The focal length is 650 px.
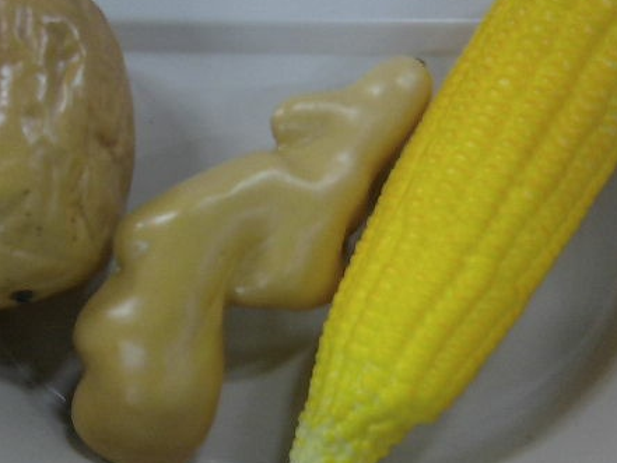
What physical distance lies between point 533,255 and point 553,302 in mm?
50

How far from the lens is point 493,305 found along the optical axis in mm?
154

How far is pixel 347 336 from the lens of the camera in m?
0.157

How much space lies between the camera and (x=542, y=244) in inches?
6.29

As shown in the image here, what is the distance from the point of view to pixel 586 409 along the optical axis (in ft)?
0.561

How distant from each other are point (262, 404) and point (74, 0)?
12.1cm

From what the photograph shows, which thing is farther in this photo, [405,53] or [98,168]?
[405,53]

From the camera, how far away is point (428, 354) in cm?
15.0

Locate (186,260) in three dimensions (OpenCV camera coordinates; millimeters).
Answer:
(-30, 7, 159)

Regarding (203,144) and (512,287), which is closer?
(512,287)

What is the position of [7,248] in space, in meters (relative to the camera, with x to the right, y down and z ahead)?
(-0.068, 0.004, 0.144)

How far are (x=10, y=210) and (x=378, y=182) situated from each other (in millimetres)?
96

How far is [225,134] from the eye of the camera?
0.722ft

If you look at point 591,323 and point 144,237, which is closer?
point 144,237

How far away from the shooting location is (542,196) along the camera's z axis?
159 mm

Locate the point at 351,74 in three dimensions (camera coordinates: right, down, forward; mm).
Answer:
(15, -55, 230)

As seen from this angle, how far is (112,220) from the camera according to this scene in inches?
6.38

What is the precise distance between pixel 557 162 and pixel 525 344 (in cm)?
6.2

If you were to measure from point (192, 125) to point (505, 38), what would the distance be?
0.104m

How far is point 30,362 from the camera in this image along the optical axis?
0.587 ft

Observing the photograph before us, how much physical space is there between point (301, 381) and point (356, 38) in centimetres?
11.8
